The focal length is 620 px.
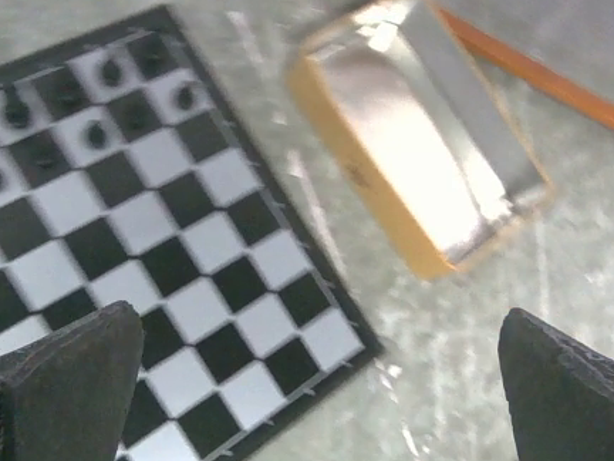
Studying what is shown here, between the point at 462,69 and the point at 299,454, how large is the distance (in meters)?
0.306

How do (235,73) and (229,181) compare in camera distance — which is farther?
(235,73)

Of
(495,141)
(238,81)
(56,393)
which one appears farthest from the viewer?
(495,141)

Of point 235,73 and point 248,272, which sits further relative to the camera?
point 235,73

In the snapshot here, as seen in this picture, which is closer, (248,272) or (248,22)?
(248,272)

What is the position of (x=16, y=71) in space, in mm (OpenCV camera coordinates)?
(-178, -97, 388)

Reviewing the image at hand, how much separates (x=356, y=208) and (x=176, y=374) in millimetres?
176

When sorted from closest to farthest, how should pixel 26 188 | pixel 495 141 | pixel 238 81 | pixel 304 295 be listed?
pixel 26 188
pixel 304 295
pixel 238 81
pixel 495 141

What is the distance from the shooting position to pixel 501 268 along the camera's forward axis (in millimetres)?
487

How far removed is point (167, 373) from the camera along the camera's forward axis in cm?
37.5

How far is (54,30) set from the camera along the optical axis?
0.417 meters

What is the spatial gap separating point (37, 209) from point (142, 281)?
0.074m

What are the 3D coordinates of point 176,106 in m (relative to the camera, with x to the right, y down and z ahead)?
(-0.086, -0.082, 0.414)

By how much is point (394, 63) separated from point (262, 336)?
0.244 metres

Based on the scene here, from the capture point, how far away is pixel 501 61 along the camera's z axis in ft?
1.652

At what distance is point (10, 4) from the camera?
412mm

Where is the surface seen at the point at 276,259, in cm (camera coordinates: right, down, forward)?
(-2.0, 2.0, 41.3)

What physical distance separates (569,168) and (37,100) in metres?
0.425

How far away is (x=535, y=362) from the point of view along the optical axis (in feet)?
0.385

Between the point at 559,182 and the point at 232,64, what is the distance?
295mm

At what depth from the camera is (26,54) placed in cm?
40.8

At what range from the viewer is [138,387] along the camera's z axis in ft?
1.209

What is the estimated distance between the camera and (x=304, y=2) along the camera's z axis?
483 millimetres
